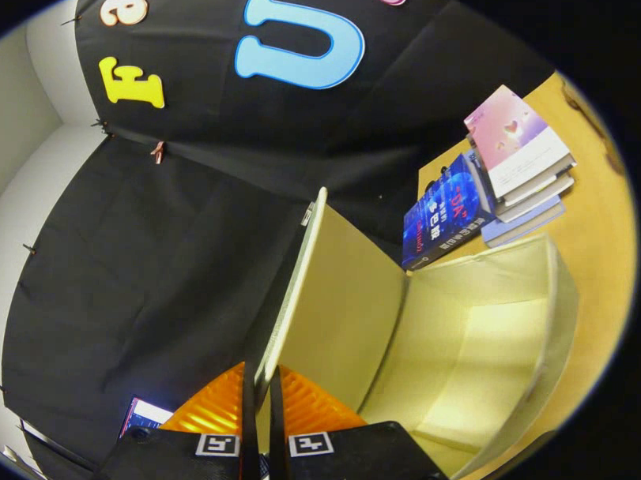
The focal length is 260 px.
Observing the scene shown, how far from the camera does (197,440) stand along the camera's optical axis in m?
0.05

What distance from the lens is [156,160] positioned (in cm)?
95.3

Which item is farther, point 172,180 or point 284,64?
point 172,180

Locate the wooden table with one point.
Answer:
[601,232]

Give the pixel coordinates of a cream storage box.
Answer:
[495,343]

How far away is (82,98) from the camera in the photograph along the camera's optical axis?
0.69 meters

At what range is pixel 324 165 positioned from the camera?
3.048ft

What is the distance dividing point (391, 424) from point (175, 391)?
3.248 ft

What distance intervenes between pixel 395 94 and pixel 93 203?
4.028 feet

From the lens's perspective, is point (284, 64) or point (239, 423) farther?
point (284, 64)

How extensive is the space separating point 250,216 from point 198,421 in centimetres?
96.7

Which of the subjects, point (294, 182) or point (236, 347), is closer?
point (236, 347)

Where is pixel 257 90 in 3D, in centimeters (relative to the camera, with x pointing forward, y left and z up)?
(63.2, 15.6, 51.4)

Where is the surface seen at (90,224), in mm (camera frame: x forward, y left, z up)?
(772, 948, 100)

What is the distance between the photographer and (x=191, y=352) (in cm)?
75.4

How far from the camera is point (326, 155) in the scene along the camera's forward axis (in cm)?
89.0

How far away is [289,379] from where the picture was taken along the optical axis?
0.11 metres

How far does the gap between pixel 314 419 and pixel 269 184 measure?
3.343 ft

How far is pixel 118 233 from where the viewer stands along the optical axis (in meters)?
0.81
